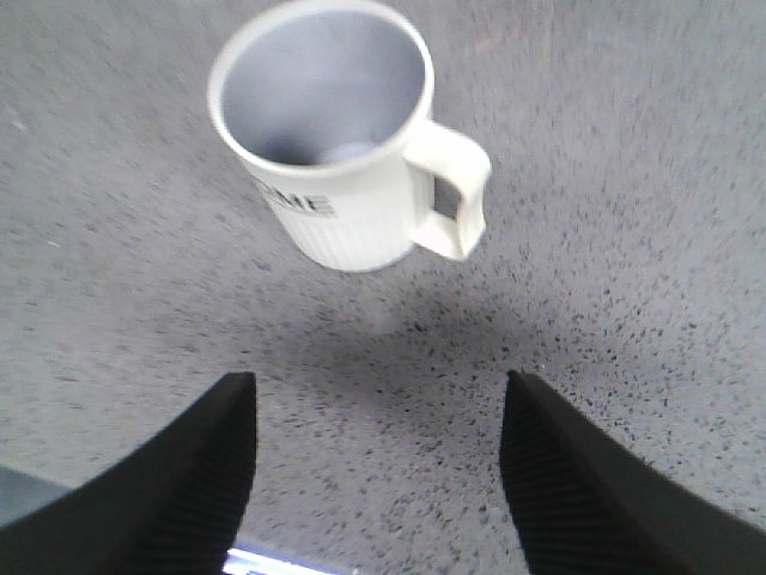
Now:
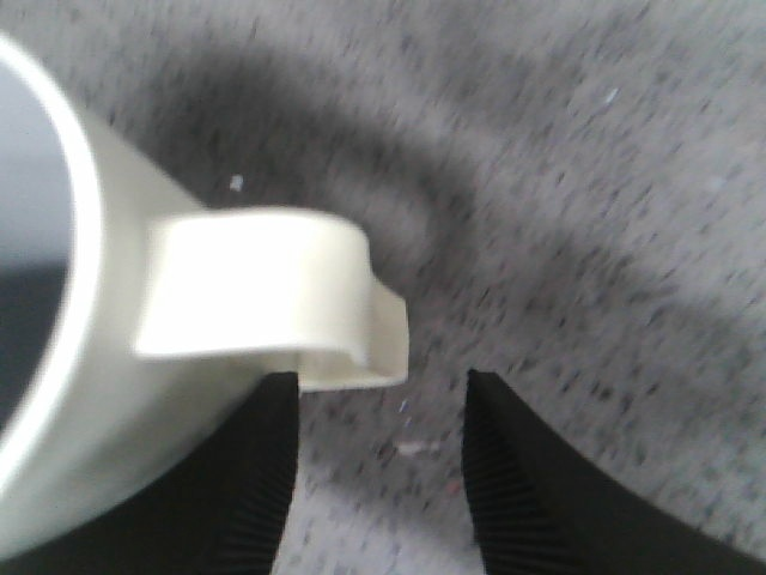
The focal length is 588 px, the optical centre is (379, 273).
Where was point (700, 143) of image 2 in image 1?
out of view
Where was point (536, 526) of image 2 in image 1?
on the gripper
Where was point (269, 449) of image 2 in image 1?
on the gripper
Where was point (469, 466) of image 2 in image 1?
on the gripper
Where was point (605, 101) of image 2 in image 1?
out of view
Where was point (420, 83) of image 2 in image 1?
out of view
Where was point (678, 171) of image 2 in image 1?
out of view
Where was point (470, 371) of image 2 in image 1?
on the gripper
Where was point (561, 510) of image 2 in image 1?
on the gripper
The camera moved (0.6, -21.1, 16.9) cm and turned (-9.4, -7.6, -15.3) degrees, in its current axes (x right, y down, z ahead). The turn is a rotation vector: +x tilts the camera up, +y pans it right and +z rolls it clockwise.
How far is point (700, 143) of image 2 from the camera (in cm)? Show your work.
Same point in image 1: out of view, so can't triangulate
Depth by eye ≈ 16.3 cm
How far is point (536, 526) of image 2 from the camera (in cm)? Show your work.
Same point in image 1: it moves with the camera, so can't triangulate
Depth by eye ≈ 7.2 cm
